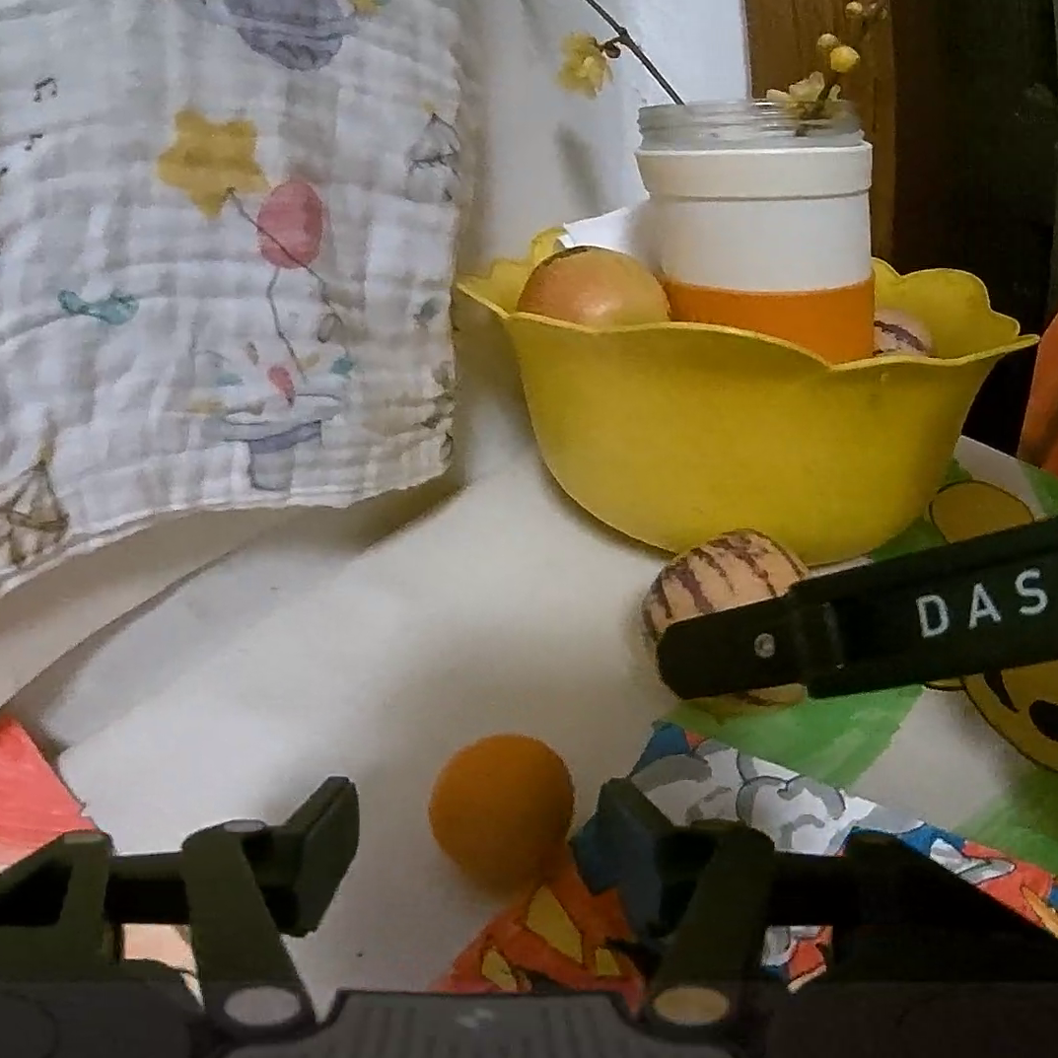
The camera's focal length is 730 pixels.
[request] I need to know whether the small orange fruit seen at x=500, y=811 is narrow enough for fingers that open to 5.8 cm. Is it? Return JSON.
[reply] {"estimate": true}
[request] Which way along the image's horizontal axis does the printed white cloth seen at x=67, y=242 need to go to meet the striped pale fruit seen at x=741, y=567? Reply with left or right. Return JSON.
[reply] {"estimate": "right"}
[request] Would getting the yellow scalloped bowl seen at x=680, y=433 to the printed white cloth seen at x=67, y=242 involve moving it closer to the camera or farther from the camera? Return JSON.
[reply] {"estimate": "closer"}
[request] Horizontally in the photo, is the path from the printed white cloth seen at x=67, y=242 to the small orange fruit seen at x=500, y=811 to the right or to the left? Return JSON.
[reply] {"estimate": "right"}
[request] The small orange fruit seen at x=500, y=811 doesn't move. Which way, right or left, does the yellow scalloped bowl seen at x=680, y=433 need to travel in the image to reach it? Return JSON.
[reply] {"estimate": "left"}
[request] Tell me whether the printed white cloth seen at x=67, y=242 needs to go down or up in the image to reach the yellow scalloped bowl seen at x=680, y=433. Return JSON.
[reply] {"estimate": "down"}
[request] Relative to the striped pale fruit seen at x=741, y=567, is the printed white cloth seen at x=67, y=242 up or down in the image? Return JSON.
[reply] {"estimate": "up"}
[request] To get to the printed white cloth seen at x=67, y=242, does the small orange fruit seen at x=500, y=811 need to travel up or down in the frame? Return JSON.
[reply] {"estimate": "up"}
